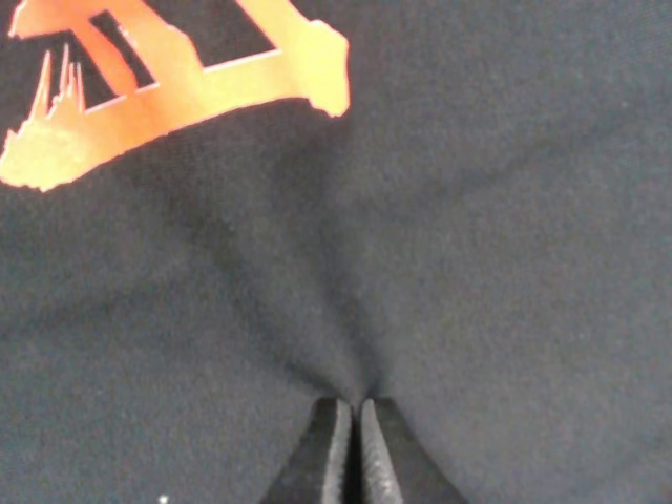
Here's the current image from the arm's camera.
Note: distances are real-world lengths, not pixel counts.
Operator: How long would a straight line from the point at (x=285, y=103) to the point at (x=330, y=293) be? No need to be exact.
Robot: Approximately 4 cm.
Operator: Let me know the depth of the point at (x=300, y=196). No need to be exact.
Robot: Approximately 12 cm.
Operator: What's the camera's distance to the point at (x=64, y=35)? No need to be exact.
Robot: Approximately 11 cm.
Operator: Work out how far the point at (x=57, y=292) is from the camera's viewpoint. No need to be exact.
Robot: Approximately 12 cm.
